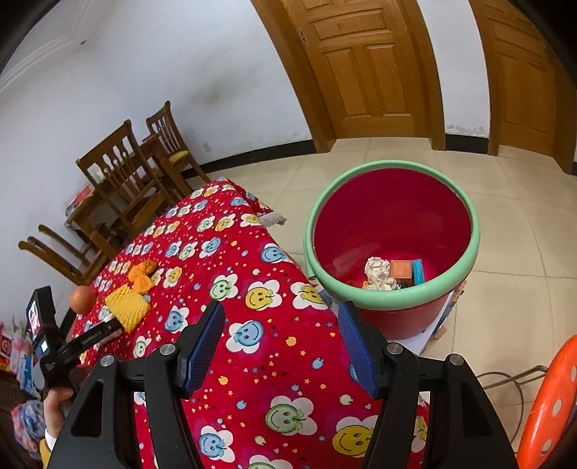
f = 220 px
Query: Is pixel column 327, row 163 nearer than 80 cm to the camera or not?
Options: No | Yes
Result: No
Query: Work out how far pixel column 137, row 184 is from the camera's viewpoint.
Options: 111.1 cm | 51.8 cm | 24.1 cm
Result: 111.1 cm
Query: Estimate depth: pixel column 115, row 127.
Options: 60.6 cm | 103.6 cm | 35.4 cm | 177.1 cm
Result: 177.1 cm
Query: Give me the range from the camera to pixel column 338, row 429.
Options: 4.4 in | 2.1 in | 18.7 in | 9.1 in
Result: 4.4 in
